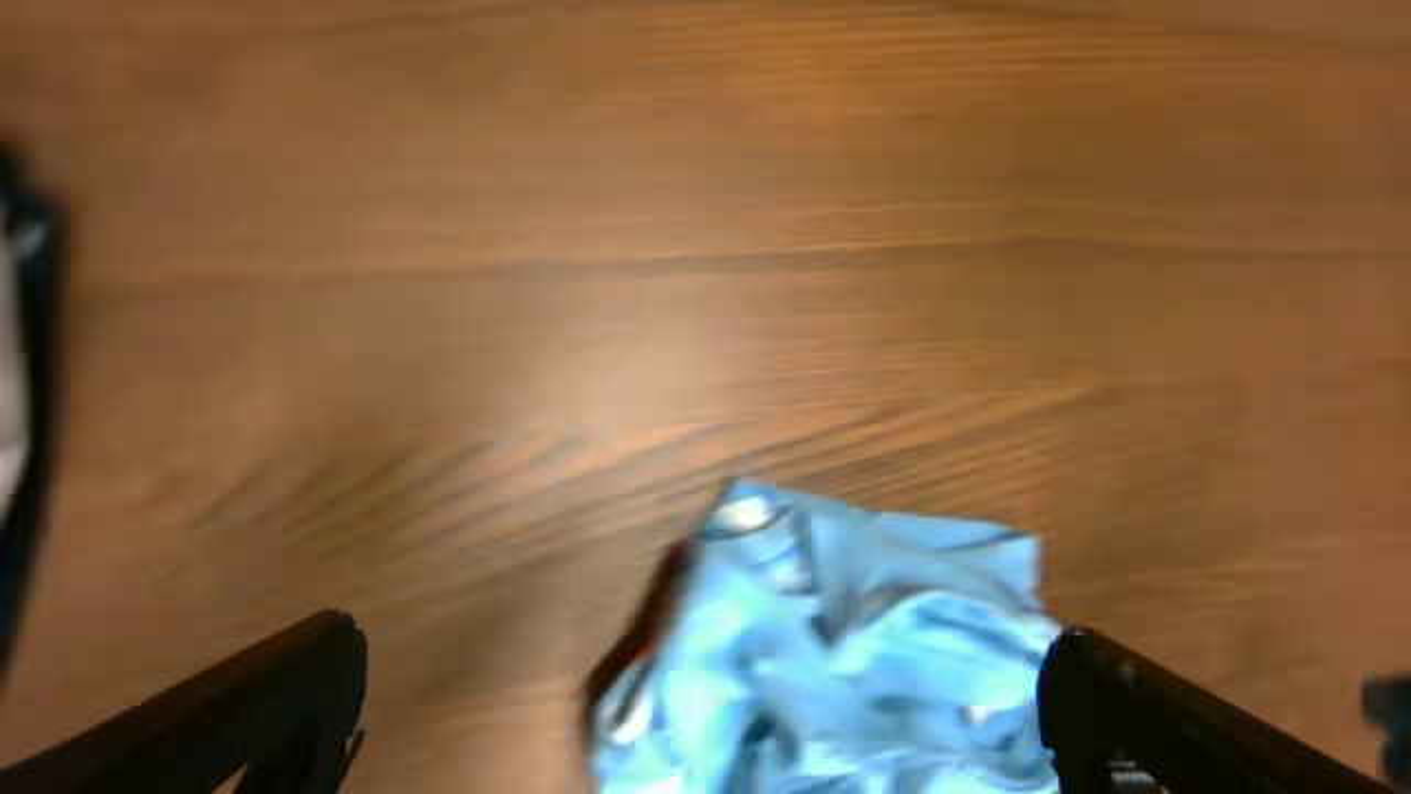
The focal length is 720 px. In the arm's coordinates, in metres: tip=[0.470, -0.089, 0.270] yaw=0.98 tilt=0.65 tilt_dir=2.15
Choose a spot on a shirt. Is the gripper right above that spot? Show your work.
Shirt: pixel (869, 649)
Where the gripper would land: (547, 537)
Offset right in the picture ≈ 0.154 m
Offset up in the picture ≈ -0.053 m
Picture right, in the arm's axes = (cos(yaw), sin(yaw)) = (cos(0.98), sin(0.98)) = (0.557, 0.830)
Picture up, in the arm's axes = (-sin(yaw), cos(yaw)) = (-0.830, 0.557)
Move = offset right × picture right + offset up × picture up = 0.154 × (0.557, 0.830) + (-0.053) × (-0.830, 0.557) = (0.130, 0.098) m
New position = tip + move = (0.470, -0.089) + (0.130, 0.098) = (0.600, 0.009) m
Length of the move = √(0.130² + 0.098²) = 0.163 m
Lined up (within 0.02 m)? 0.163 ≥ 0.02, so no
